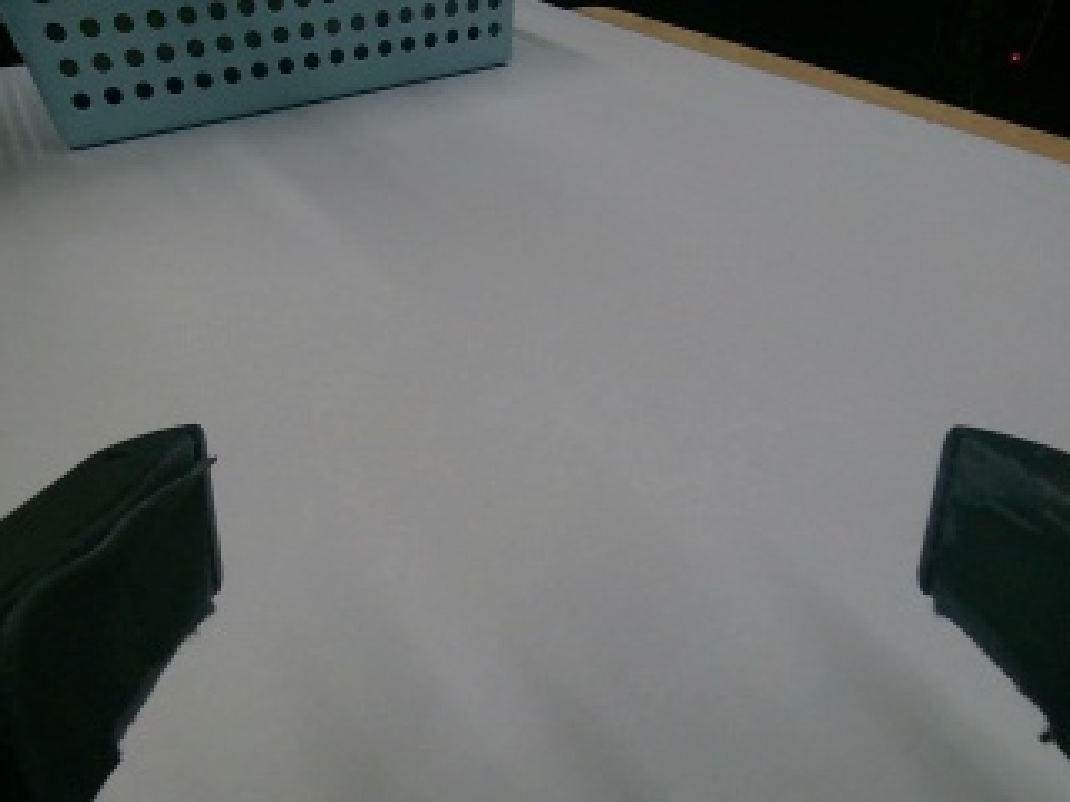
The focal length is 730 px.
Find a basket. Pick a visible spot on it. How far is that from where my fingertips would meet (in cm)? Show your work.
Where the fingertips would meet: pixel (564, 456), depth: about 11.2 cm
Basket: pixel (265, 58), depth: about 39.1 cm
Forward = object depth - fingertip depth = 39.1 - 11.2 = 27.9 cm
Right of the fingertips: about -13.9 cm
Down from the fingertips: about -19.5 cm
Straight-line distance = sqrt(forward^2 + right^2 + down^2) = sqrt(27.9^2 + (-13.9)^2 + (-19.5)^2) = 36.8 cm
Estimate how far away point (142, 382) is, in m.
0.23
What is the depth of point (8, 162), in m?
0.36
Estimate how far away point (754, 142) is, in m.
0.37
